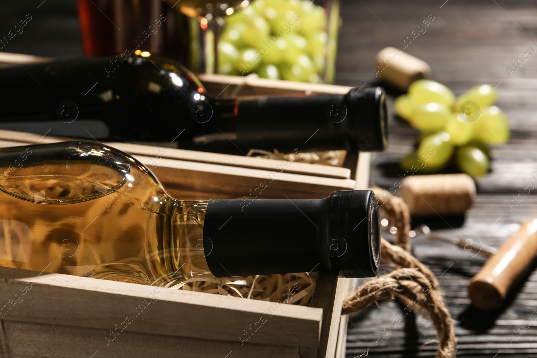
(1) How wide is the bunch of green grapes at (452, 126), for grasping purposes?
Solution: 5.5 cm.
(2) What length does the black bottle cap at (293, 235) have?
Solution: 6.0 cm.
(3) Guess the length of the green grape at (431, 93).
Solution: 3.1 cm.
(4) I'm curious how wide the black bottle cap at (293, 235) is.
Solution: 2.5 cm.
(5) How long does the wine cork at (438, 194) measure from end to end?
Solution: 4.0 cm.
